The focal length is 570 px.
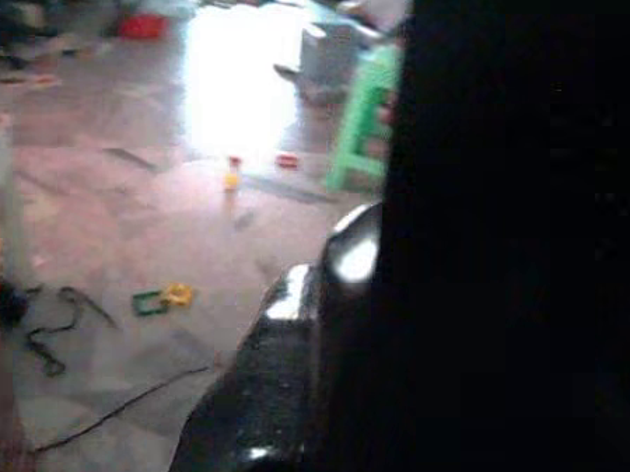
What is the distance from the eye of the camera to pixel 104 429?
100.5 centimetres

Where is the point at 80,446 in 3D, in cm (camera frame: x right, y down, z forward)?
(-39.7, 35.7, 97.2)

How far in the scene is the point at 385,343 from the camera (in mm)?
59

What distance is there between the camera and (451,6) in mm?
55

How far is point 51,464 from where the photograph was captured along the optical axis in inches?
37.06

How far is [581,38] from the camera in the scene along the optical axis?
0.05 meters

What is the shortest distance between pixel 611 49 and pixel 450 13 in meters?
0.02

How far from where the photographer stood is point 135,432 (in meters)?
1.01

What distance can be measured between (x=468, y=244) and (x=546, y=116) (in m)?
0.01

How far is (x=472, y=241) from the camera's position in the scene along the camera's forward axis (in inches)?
2.25

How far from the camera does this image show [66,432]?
99.1cm

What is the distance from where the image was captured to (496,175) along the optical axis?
0.06 m

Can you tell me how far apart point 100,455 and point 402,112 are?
1.05 metres

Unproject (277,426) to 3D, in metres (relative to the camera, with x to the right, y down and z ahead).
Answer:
(-0.004, 0.021, 0.063)

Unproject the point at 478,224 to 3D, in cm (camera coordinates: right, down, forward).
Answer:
(1.6, -0.1, 5.7)

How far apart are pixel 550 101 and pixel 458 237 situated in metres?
0.02
